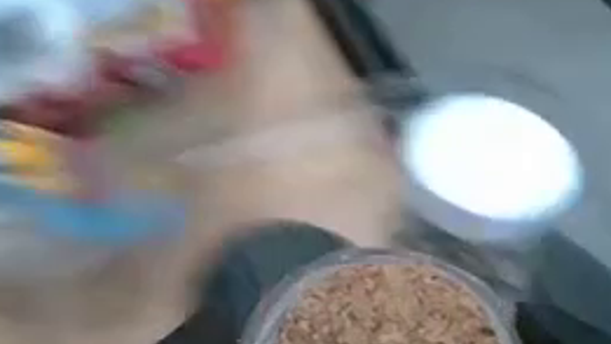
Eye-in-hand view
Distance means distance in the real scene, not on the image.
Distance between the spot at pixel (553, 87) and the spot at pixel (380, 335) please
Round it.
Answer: 169 cm
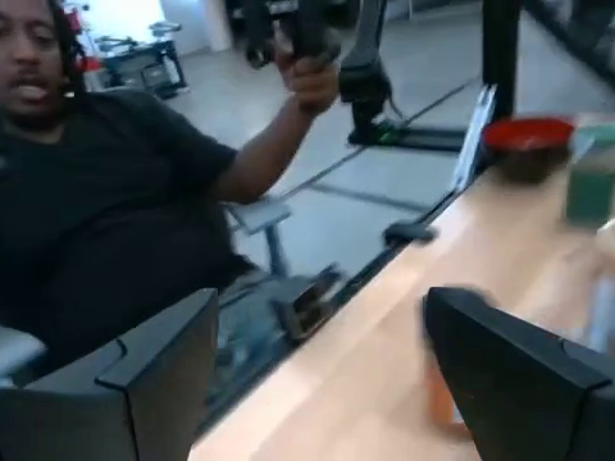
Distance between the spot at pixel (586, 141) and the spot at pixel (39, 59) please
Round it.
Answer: 70 cm
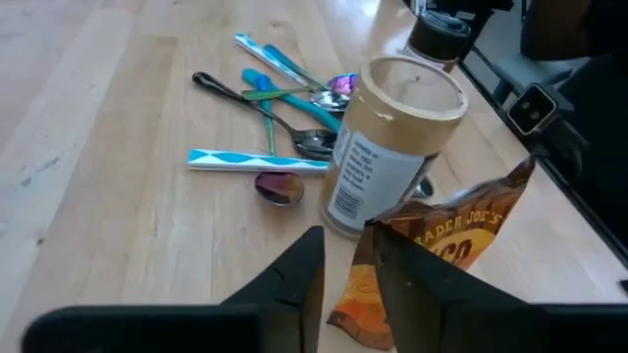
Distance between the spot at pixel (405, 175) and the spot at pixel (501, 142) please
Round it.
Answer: 23 cm
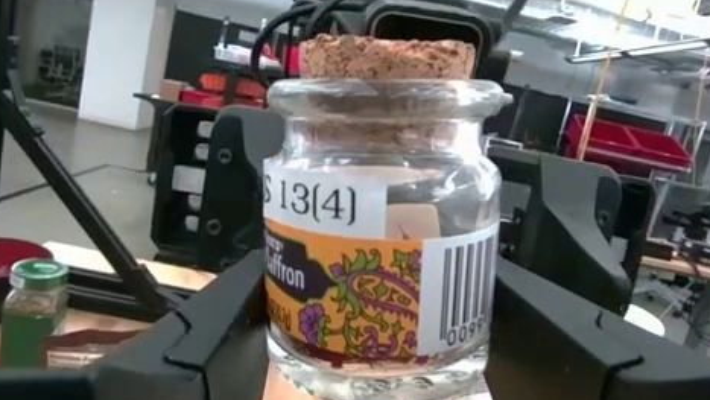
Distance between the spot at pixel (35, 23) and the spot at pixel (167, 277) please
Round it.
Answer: 527 cm
